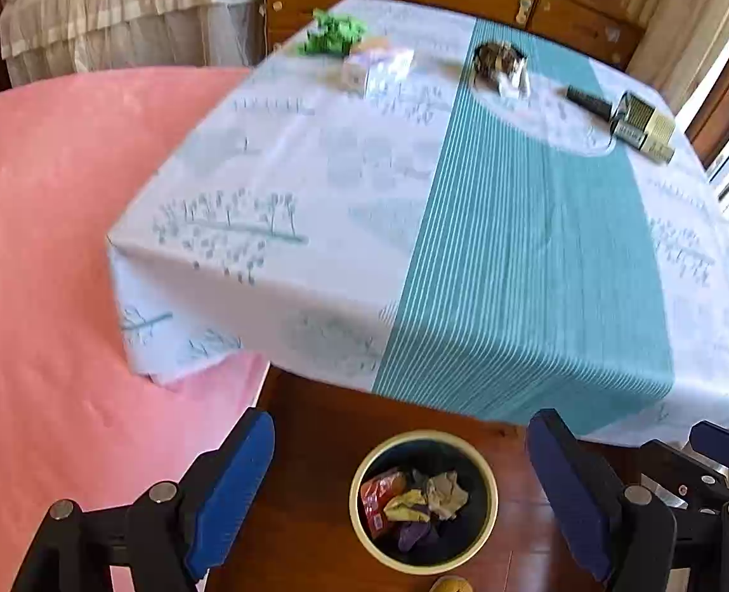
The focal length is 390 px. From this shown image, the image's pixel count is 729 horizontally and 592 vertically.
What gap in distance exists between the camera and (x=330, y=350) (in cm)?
29.5

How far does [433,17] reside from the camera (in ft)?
1.811

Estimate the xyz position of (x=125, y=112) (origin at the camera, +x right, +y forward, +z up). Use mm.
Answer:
(-452, 571, 344)

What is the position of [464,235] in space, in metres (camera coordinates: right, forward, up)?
(0.073, 0.279, 0.045)

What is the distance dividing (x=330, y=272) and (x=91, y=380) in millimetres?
289

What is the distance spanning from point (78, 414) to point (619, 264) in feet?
1.741

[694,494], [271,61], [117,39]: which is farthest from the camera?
[117,39]

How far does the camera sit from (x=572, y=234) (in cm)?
29.1

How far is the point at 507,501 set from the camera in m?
0.764

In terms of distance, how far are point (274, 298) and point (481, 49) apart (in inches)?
15.33

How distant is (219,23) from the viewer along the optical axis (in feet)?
3.275

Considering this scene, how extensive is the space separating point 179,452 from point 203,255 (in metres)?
0.217

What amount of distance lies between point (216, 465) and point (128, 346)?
0.296 meters

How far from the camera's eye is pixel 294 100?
36.2 centimetres

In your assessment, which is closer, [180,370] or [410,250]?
[410,250]

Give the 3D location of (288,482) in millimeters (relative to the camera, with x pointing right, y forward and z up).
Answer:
(-170, 766, -400)

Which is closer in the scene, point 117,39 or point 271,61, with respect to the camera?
point 271,61

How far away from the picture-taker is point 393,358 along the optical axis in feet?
0.914

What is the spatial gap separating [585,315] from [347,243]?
7.05 inches

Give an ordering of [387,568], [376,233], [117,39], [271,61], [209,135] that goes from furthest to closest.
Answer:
[117,39], [387,568], [271,61], [209,135], [376,233]

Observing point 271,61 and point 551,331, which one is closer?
point 551,331

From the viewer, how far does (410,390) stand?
32.1cm

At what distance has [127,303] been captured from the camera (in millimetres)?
294
